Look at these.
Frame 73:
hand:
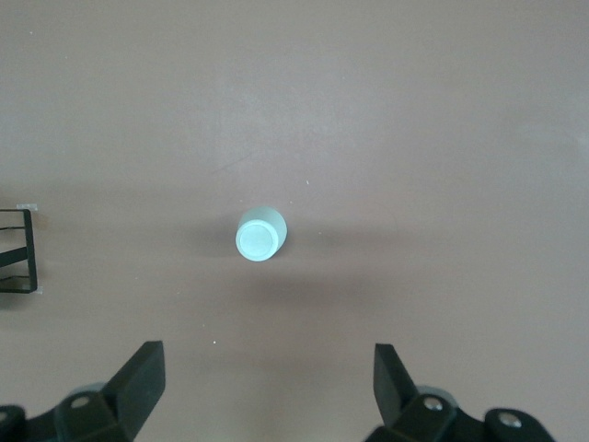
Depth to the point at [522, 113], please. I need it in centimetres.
Looks like 52.8 centimeters.

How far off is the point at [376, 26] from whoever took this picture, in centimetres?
Estimated at 50.8 centimeters.

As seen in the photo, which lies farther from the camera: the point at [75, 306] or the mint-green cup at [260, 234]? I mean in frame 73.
The point at [75, 306] is more distant.

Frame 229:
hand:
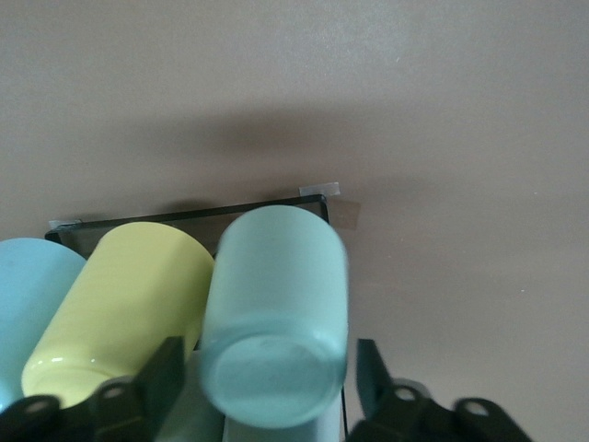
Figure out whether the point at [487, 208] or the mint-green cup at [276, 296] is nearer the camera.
It's the mint-green cup at [276, 296].

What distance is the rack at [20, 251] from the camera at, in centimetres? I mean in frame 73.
About 52.3 centimeters from the camera.

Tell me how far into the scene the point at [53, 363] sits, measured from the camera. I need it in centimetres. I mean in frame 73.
Roughly 58.4 centimeters from the viewpoint.

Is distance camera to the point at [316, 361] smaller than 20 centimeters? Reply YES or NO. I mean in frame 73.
NO

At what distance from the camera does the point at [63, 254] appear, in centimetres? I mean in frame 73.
About 55.6 centimeters.

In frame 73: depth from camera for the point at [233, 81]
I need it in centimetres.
51.8 centimeters.

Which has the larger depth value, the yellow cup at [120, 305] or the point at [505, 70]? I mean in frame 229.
The point at [505, 70] is more distant.

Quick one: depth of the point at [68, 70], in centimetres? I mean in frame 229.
Its depth is about 24.5 centimeters.

